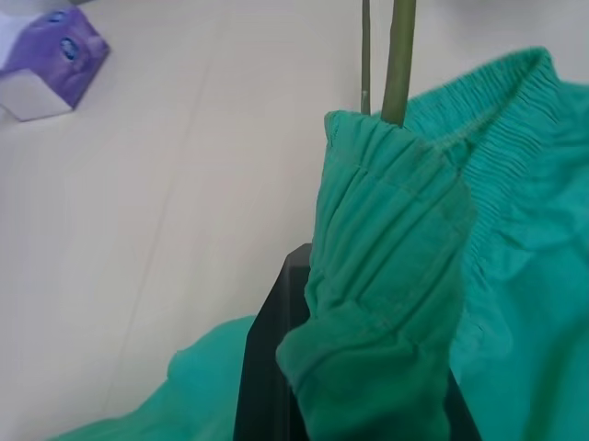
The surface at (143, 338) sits 22.5 cm from the camera.
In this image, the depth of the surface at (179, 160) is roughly 30.7 cm.
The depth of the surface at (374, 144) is 6.5 cm.
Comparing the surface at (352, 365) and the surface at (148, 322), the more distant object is the surface at (148, 322).
